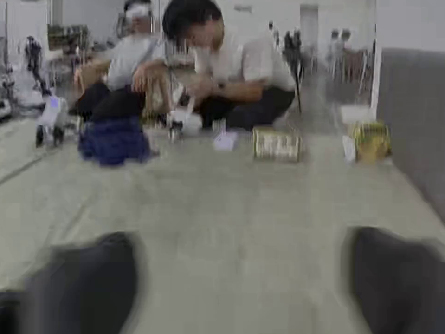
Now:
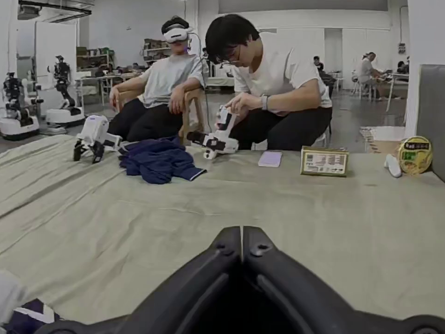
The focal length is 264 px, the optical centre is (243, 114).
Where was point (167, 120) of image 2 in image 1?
[125, 103]
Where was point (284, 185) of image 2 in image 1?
[234, 169]
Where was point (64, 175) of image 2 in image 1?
[25, 161]
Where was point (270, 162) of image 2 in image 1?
[224, 144]
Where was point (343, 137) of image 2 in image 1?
[313, 115]
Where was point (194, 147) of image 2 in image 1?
[156, 128]
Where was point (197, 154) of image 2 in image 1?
[157, 135]
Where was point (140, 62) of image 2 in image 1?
[113, 38]
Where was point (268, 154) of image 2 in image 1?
[223, 136]
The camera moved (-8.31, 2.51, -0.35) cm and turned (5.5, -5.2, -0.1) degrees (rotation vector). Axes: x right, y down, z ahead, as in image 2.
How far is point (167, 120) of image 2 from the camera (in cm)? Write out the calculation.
Match in image 1: (125, 103)
Lens distortion: too large to triangulate
Estimated depth: about 149.4 cm
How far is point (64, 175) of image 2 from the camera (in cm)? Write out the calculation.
Match in image 1: (25, 161)
Lens distortion: too large to triangulate
Estimated depth: about 78.2 cm
